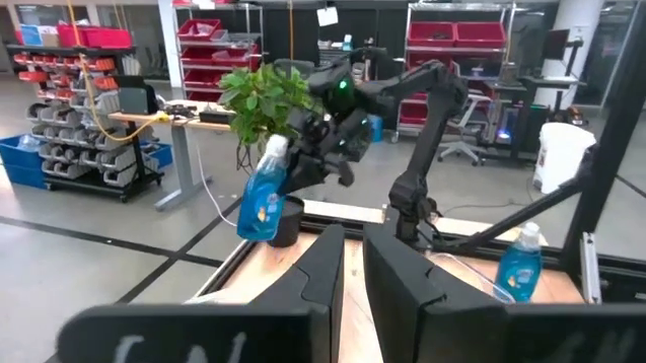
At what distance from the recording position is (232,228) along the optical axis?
250.5 cm

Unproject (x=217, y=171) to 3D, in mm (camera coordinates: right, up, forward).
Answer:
(-1131, 103, 3528)

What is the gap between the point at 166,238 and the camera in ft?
7.725

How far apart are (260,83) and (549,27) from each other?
4.552 metres

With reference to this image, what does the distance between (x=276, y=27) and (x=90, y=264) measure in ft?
12.658

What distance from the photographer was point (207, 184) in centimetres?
325.8

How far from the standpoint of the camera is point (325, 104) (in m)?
0.552

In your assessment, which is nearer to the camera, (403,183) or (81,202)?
(403,183)

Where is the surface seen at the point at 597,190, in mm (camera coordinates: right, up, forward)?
(552, -17, 648)

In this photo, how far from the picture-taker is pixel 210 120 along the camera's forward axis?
2277mm

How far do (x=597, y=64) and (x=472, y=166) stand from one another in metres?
1.949

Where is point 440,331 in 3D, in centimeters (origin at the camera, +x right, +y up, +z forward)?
(1.9, -2.4, 5.1)

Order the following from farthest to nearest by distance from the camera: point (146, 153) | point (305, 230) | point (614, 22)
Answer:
1. point (614, 22)
2. point (146, 153)
3. point (305, 230)

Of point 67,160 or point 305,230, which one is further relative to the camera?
point 67,160

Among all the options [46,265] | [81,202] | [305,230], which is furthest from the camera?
[81,202]

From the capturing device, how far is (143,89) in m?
2.403

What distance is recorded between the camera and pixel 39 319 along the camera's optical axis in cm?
165.2

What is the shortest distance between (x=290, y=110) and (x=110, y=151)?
266.9cm

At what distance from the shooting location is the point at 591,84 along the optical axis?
12.778ft

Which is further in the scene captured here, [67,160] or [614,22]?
[614,22]

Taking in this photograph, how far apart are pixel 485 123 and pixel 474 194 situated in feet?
3.888

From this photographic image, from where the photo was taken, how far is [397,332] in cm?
7.2

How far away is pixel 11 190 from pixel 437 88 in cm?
392.7
